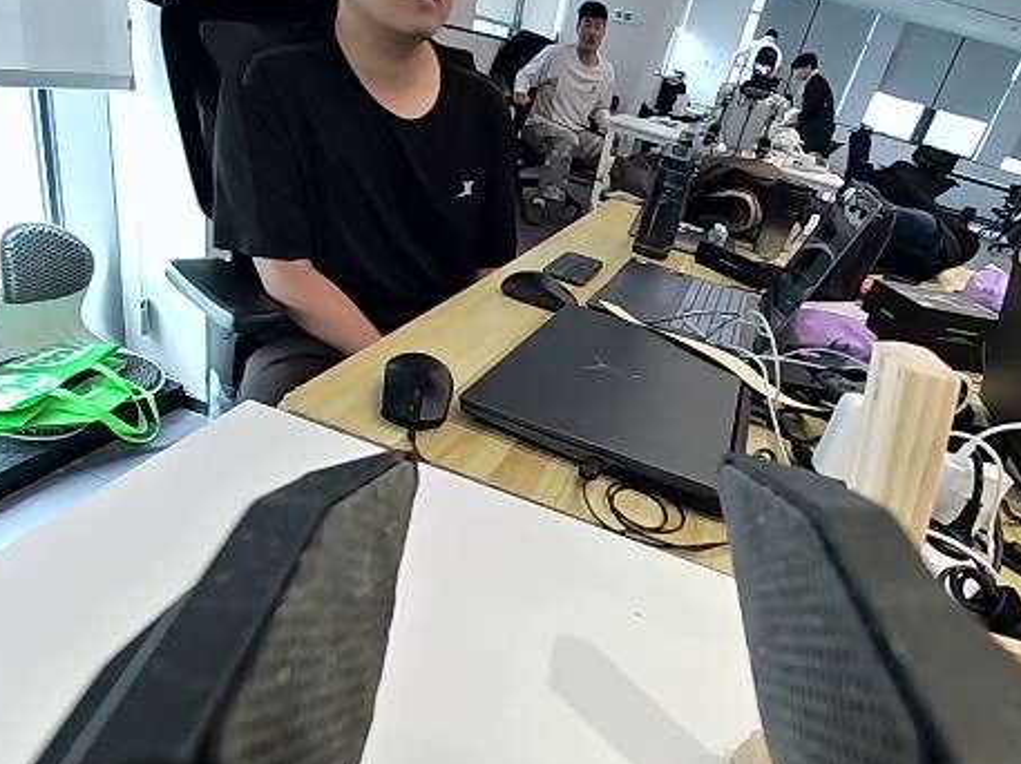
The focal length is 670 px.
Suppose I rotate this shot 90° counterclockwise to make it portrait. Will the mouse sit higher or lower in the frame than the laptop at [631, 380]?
lower
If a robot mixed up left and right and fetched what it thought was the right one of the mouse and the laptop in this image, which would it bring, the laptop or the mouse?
the mouse
